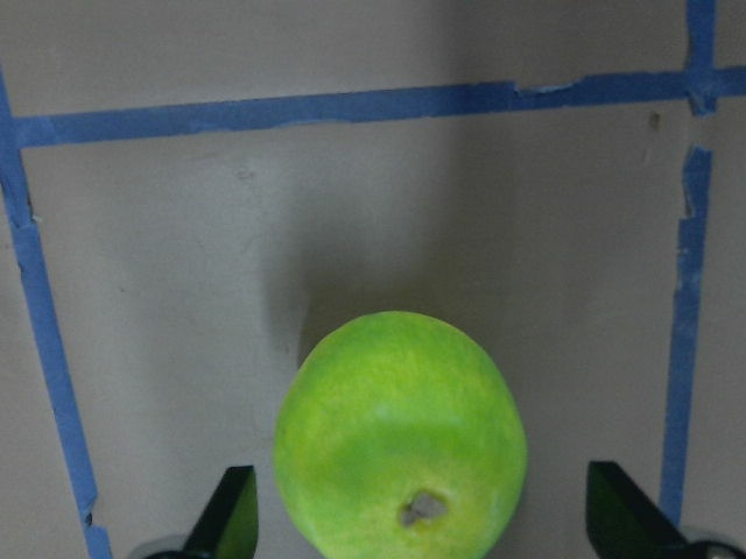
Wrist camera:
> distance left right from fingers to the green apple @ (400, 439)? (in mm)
left by 6 millimeters
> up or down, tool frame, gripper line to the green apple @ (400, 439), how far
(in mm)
up by 17 millimeters
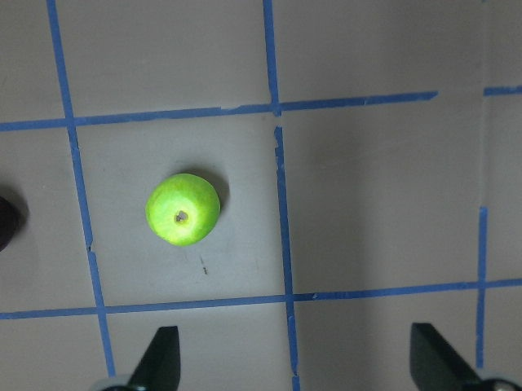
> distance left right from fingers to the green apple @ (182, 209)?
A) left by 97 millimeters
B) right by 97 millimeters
A
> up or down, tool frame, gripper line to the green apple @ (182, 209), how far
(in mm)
up by 18 millimeters
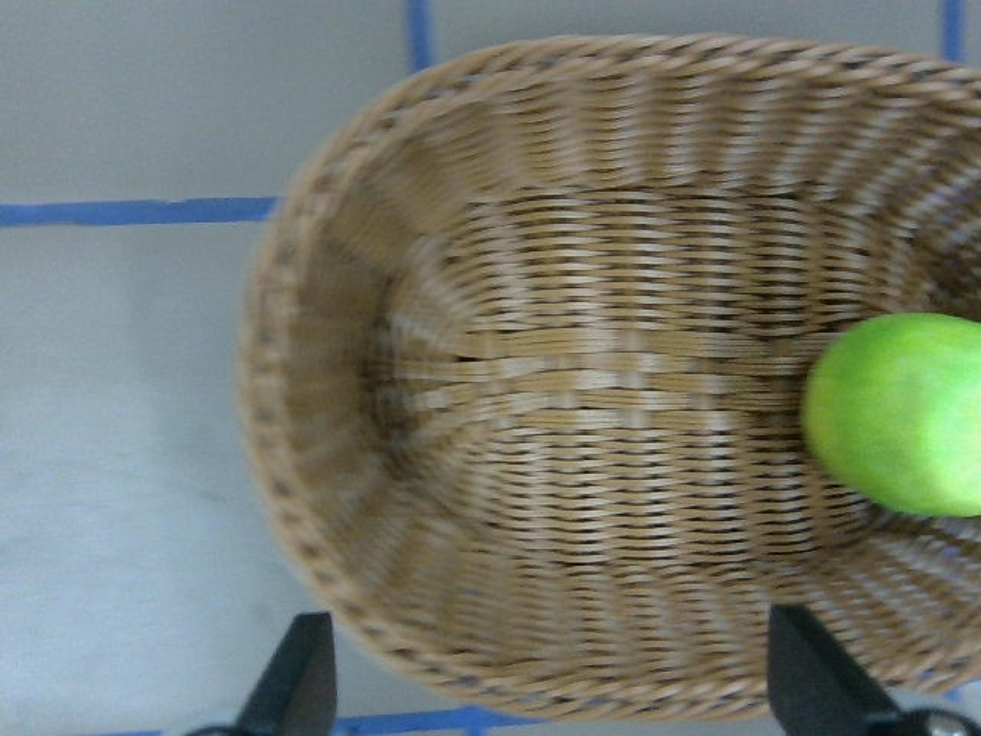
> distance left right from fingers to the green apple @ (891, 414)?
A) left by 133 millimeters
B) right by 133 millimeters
B
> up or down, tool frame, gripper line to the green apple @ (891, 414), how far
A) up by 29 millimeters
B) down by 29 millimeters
A
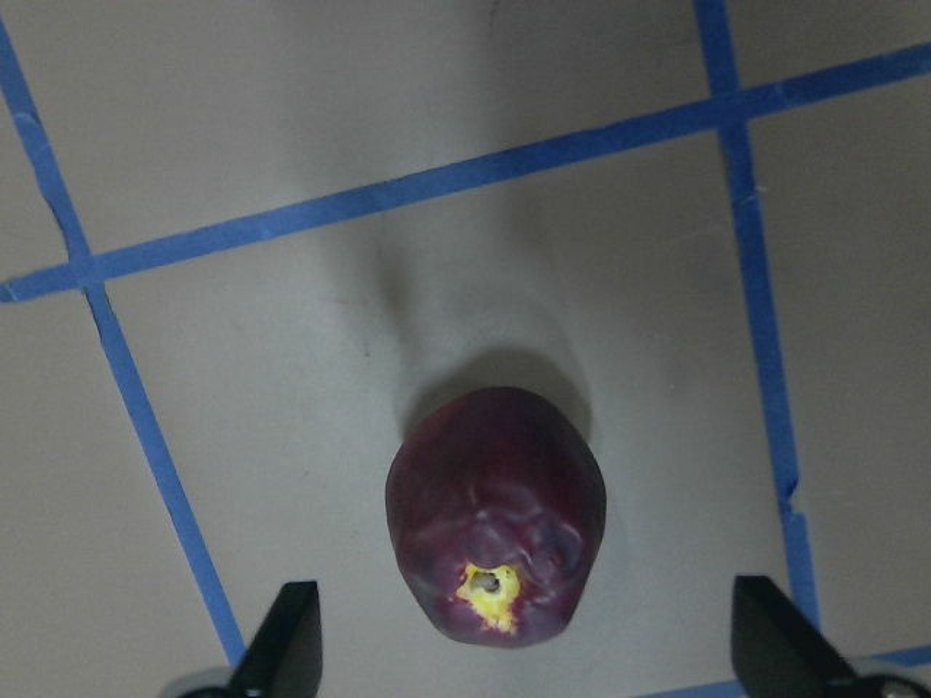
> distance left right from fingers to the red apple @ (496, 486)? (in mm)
left by 5 millimeters
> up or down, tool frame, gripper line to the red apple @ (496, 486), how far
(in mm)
up by 13 millimeters
